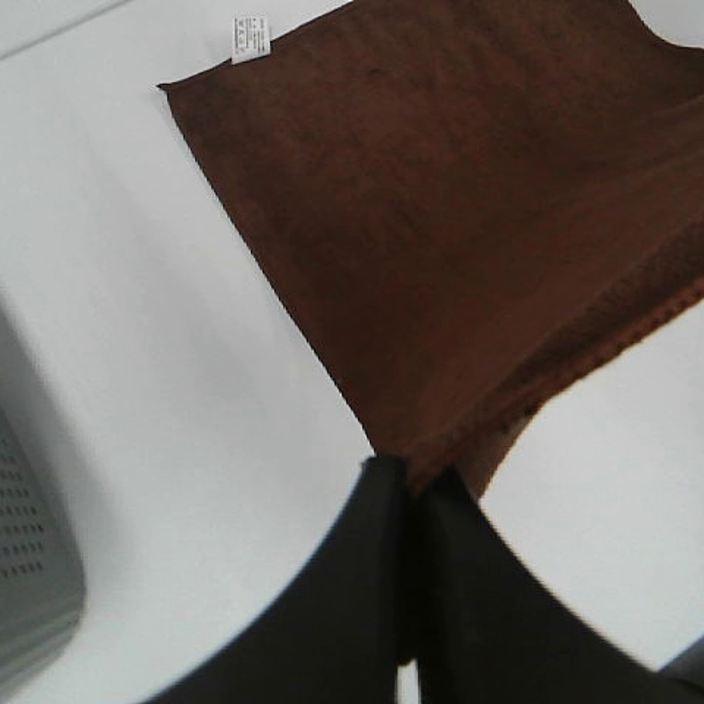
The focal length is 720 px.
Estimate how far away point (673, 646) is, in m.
0.432
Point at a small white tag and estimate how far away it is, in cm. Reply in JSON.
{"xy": [247, 38], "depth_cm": 51.7}
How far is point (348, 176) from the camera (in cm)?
48.6
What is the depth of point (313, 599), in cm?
7.7
